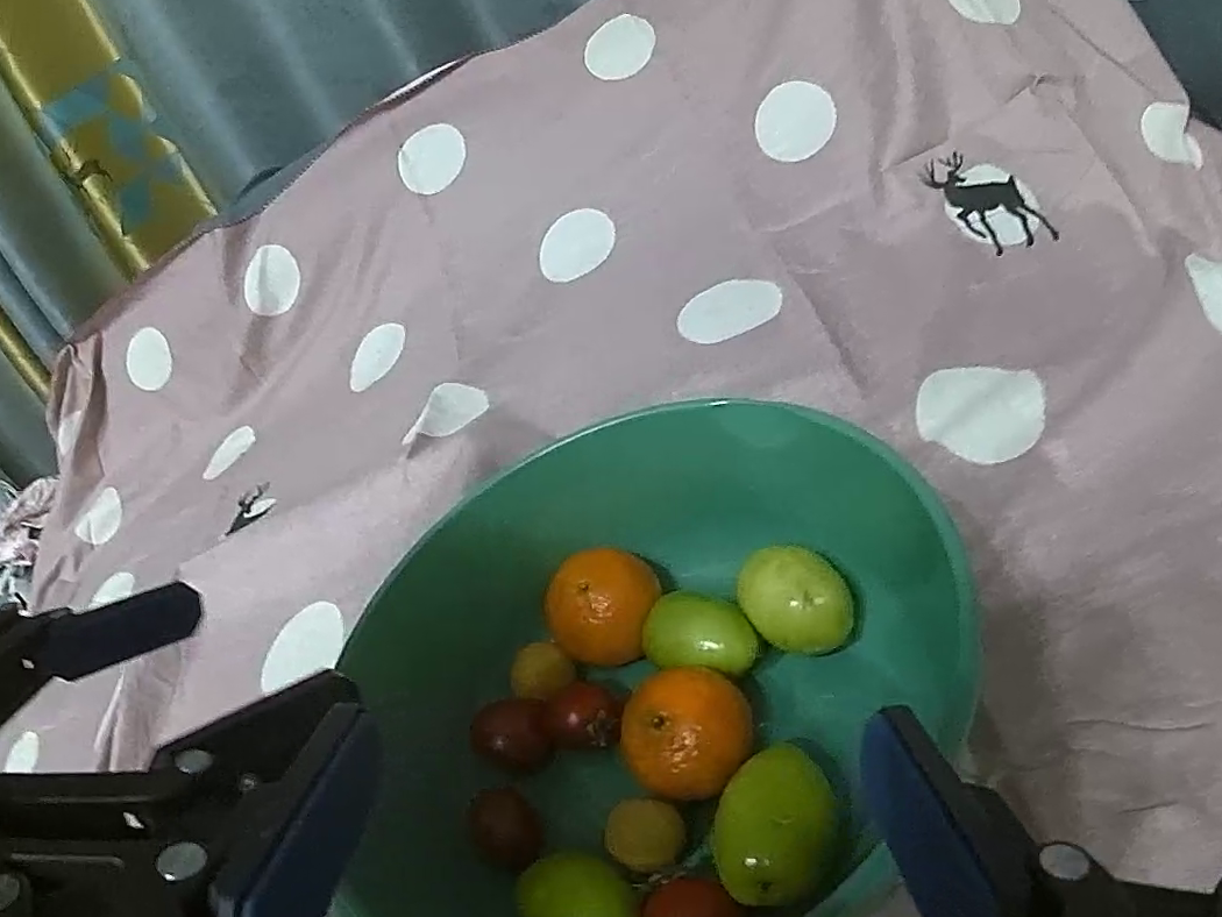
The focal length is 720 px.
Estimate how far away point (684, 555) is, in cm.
28.1
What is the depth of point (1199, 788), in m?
0.155
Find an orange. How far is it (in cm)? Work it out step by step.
Position in the image: (687, 730)
Edges: (687, 667), (687, 800)
Apparent size = 800 - 667 = 133 px
Physical size ~ 4.2 cm
Depth = focal length * physical size / apparent size = 720 * 4.2 / 133 = 22.7 cm
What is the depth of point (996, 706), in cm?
20.5
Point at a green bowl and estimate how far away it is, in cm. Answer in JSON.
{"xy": [694, 483], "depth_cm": 26.6}
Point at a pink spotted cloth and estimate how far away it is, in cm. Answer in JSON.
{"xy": [868, 151], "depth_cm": 43.5}
